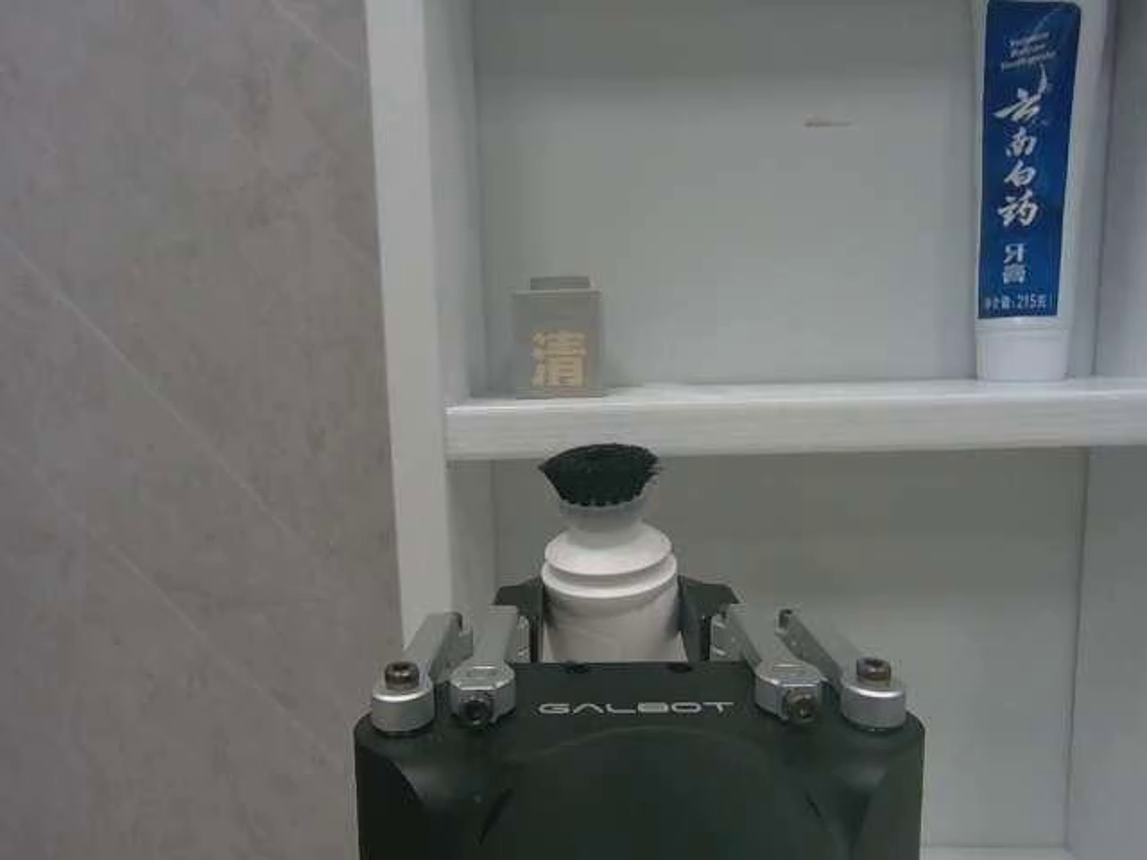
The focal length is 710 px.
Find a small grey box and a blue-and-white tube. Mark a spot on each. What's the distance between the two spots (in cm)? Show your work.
Small grey box: at (558, 334), depth ≈ 26.2 cm
Blue-and-white tube: at (1026, 189), depth ≈ 27.4 cm
Gap across the image ≈ 19.3 cm
Depth gap = 27.4 − 26.2 = 1.2 cm
Straight-line distance = √(gap across the image² + depth gap²) = √(19.3² + 1.2²) = 19.3 cm
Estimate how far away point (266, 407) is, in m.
0.334
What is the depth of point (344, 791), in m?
0.350
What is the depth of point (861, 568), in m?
0.330
